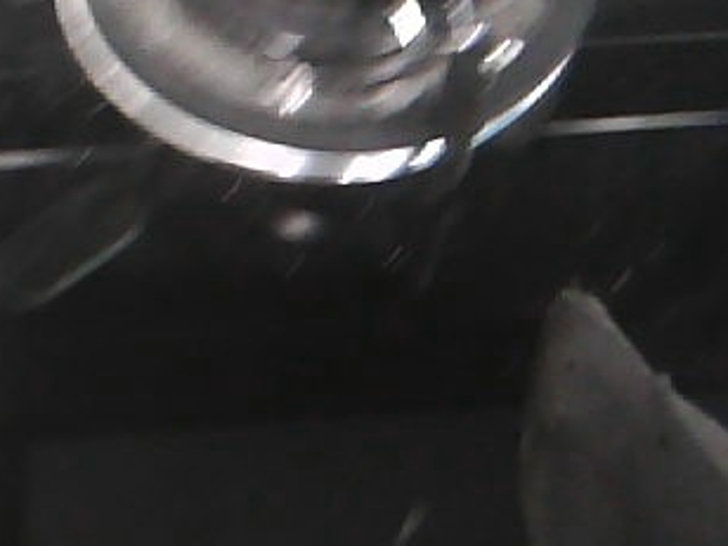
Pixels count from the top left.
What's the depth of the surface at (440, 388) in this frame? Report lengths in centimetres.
Roughly 33.1cm.

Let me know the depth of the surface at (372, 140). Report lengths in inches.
Its depth is about 13.9in.

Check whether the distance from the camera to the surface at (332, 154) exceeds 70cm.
nope

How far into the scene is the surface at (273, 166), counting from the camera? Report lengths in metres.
It's 0.353m away.

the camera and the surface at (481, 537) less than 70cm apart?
yep

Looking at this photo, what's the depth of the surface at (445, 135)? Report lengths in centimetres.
35.6cm from the camera.

